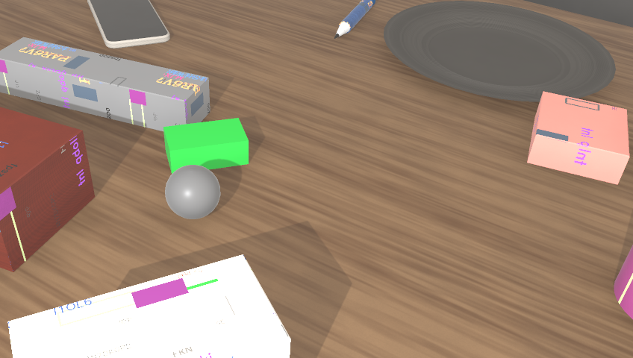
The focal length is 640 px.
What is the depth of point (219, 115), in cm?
59.2
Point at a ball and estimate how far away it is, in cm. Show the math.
Pixel: (192, 192)
Edge pixels: (165, 192), (219, 192)
Size in the image = 219 − 165 = 54 px
True size ≈ 3.8 cm
Distance = focal length × true size ÷ size in the image = 640 × 3.8 ÷ 54 = 45.0 cm
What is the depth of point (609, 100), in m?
0.663
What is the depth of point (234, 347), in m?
0.297
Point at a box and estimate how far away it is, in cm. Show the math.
Pixel: (103, 84)
Edge pixels: (97, 114), (110, 56)
Size in the image = √((110 − 97)² + (114 − 56)²) = 59 px
True size ≈ 5.6 cm
Distance = focal length × true size ÷ size in the image = 640 × 5.6 ÷ 59 = 60.7 cm
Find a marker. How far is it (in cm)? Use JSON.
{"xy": [354, 17], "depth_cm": 76.0}
